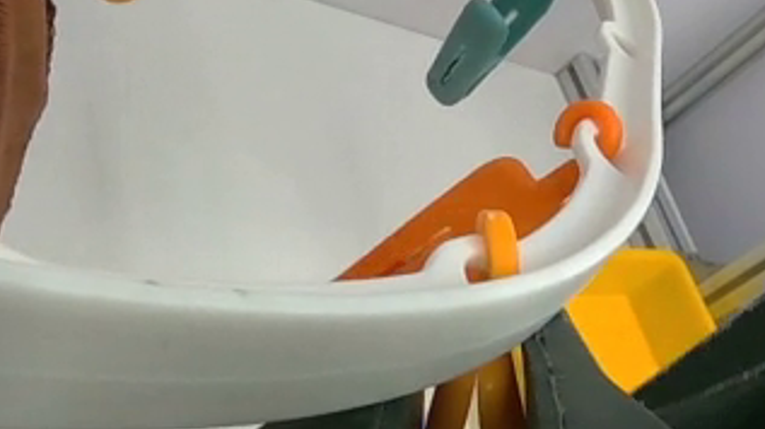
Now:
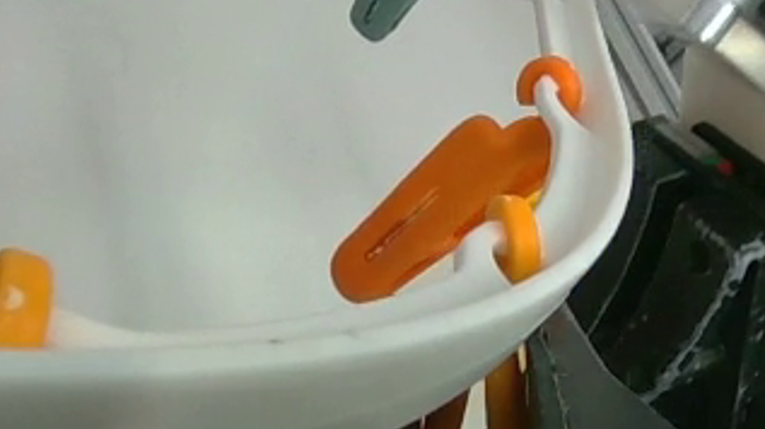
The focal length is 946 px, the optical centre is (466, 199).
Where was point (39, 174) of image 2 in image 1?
[27, 195]
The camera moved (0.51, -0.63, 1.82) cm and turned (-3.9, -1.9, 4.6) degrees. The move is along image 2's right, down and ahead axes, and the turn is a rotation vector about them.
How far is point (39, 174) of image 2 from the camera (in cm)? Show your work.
Match in image 1: (27, 195)
Lens distortion: small
With the camera's turn undone = (27, 195) rotated by (3.9, 1.9, -4.6) degrees = (62, 165)
Disparity in x = 62 - 39 = 23 px
Pixels from centre = 62 - 466 = -404 px
Depth = (focal length * move right - pixels from centre * move ahead) / disparity = (946 * 0.51 - (-404) * 1.82) / 23 = (482.46 - (-735.28)) / 23 = 1217.74 / 23 = 52.9 cm
